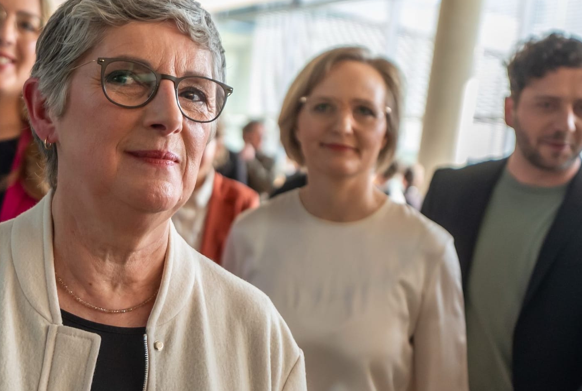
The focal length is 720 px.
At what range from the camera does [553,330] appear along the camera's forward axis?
2172mm

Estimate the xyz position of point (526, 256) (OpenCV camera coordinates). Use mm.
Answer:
(731, 190, 2296)

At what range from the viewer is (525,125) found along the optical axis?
237 centimetres

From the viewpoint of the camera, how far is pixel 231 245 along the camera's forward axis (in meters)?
2.28

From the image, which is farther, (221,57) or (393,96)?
(393,96)

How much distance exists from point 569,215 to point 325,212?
0.74 meters

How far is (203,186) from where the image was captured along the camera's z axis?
9.08ft

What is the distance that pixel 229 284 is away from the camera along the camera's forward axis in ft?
4.94

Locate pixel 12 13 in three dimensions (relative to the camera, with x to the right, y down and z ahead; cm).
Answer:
(-81, -53, 207)

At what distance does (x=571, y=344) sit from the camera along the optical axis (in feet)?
7.12

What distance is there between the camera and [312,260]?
214 centimetres

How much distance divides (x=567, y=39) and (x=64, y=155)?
1751 mm

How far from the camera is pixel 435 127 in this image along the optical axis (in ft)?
24.1

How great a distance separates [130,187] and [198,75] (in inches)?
9.5

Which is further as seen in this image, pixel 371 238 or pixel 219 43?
pixel 371 238

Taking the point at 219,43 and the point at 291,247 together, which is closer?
the point at 219,43

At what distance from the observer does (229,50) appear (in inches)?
544

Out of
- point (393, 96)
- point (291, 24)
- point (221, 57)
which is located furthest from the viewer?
point (291, 24)

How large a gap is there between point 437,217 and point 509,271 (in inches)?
12.5

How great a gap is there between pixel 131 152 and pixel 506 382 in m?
1.47

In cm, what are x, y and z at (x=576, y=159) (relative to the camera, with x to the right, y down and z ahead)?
(91, -12, 237)

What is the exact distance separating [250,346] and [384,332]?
2.18 feet

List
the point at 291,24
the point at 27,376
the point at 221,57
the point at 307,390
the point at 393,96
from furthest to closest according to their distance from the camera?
the point at 291,24, the point at 393,96, the point at 307,390, the point at 221,57, the point at 27,376
